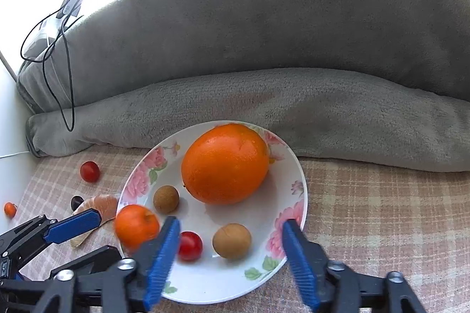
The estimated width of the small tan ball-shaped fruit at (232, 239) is 0.029 meters.
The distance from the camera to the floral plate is 0.150 meters.
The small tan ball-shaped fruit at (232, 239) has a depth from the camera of 0.152 meters.
